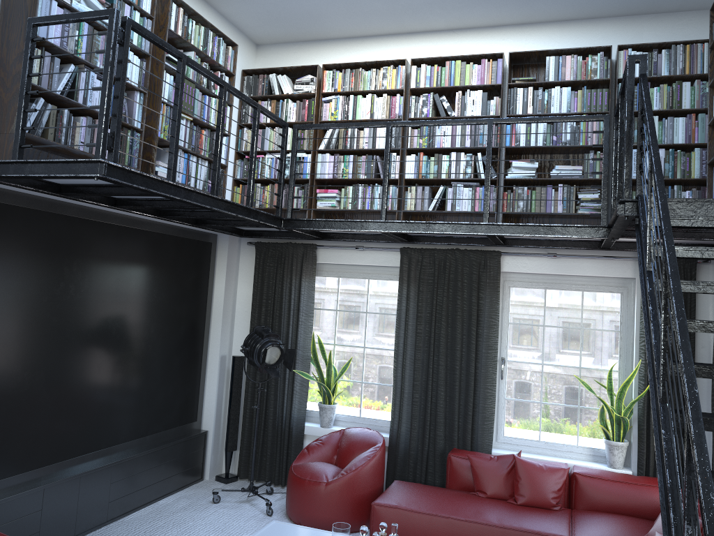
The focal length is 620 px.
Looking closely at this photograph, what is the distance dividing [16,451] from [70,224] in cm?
156

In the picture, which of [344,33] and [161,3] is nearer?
[161,3]

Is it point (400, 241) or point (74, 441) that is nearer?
point (74, 441)

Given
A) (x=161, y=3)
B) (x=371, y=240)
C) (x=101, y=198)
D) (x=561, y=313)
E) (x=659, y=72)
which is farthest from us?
(x=371, y=240)

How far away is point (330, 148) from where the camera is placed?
6006 mm

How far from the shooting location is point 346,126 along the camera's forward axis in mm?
5251

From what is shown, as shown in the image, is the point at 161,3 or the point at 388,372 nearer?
the point at 161,3

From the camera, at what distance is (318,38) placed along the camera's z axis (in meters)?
6.41

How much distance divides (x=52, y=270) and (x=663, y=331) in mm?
3834

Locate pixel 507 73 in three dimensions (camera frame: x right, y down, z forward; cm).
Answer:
(134, -151, 550)

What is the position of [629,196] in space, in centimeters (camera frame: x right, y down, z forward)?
(151, -26, 342)

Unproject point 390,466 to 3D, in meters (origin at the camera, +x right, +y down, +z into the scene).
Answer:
(0.31, 2.06, 5.69)

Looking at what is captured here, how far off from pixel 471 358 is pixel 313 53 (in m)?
3.49

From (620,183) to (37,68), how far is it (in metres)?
3.68

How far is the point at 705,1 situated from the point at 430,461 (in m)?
4.60

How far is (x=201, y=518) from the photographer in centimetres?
507

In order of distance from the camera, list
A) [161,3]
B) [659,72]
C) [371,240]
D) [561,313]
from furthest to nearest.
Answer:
[371,240]
[561,313]
[659,72]
[161,3]

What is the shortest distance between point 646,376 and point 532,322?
1030 millimetres

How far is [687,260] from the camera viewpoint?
506 centimetres

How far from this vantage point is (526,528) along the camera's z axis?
4353 mm

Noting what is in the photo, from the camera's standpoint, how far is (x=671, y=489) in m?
2.04

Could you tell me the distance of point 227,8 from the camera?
19.2 ft

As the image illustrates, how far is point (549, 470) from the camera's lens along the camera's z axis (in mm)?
4839
